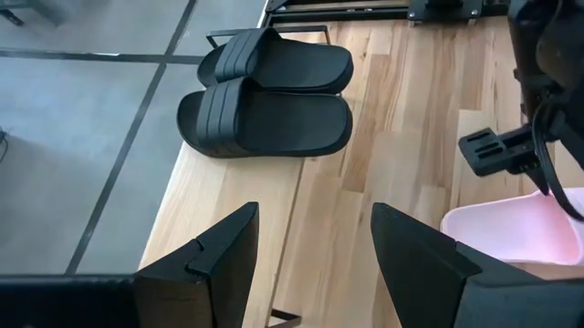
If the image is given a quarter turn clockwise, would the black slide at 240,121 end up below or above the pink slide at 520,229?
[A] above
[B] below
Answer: A
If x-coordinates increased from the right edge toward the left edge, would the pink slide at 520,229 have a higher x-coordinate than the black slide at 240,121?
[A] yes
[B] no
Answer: B
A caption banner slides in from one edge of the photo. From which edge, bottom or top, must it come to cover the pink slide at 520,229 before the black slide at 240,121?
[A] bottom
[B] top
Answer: A
